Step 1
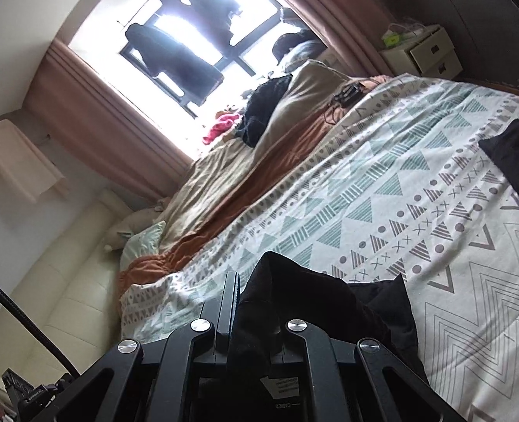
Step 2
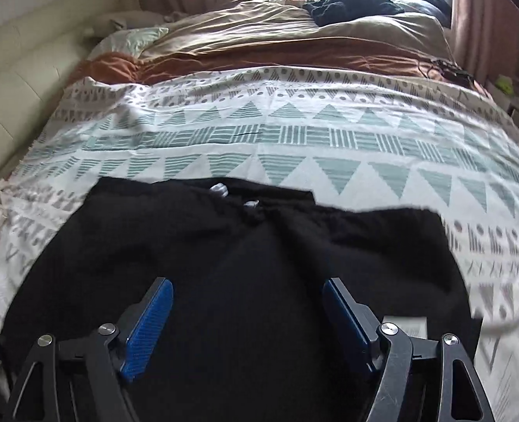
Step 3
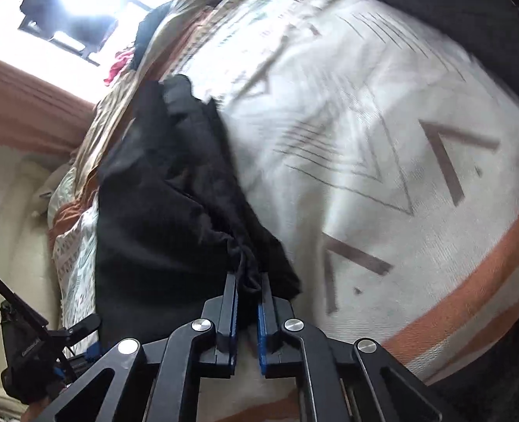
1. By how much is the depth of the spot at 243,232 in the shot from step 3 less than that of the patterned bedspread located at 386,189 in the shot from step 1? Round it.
13 inches
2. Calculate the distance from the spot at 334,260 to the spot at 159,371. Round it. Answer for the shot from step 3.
4 inches
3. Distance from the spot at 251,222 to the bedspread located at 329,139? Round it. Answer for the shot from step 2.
10 inches
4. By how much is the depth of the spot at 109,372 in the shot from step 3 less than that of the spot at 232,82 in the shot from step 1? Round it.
88 inches
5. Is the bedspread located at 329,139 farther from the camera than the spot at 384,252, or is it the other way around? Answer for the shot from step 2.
the bedspread located at 329,139
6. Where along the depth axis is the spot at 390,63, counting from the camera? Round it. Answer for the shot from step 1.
46 inches
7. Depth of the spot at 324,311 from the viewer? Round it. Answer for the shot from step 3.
5 inches
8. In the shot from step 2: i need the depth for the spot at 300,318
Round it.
8 inches
